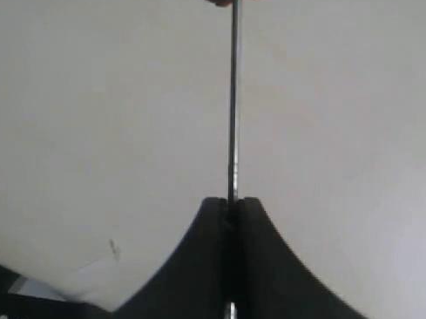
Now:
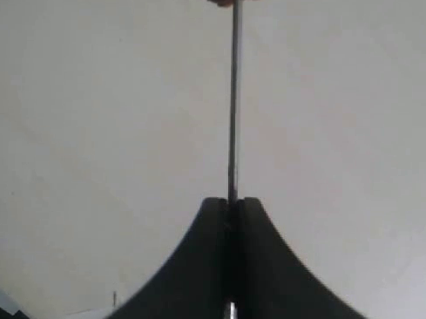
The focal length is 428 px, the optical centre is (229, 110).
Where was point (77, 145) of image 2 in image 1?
[36, 113]
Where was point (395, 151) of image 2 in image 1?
[336, 44]
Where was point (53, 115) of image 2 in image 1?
[5, 92]
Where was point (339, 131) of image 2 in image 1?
[278, 39]
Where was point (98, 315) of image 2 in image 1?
[102, 264]
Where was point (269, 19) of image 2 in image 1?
out of view
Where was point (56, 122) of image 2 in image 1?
[10, 97]
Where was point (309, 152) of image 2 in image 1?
[256, 67]
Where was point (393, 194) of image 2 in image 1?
[345, 85]
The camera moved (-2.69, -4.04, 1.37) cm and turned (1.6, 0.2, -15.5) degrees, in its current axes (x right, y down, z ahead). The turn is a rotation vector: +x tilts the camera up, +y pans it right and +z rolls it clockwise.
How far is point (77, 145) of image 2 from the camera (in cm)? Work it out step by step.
Same point in image 1: (36, 113)
Lens distortion: small
Without the rotation = (36, 113) rotated by (-1.6, -0.2, 15.5) degrees = (39, 73)
Shift in y = 73 − 145 = -72 px
Pixels from centre = 73 − 110 = -37 px
Depth = (focal length × move down − pixels from centre × move ahead) ÷ shift = (428 × (-4.04) − (-37) × 1.37) ÷ (-72) = (-1729.12 − (-50.69)) ÷ (-72) = -1678.43 ÷ (-72) = 23.3 cm
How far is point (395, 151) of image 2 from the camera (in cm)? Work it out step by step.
Same point in image 1: (336, 44)
Lens distortion: small
Without the rotation = (336, 44) rotated by (-1.6, -0.2, 15.5) degrees = (346, 87)
Shift in y = 87 − 151 = -64 px
Pixels from centre = 87 − 110 = -23 px
Depth = (focal length × move down − pixels from centre × move ahead) ÷ shift = (428 × (-4.04) − (-23) × 1.37) ÷ (-64) = (-1729.12 − (-31.51)) ÷ (-64) = -1697.61 ÷ (-64) = 26.5 cm
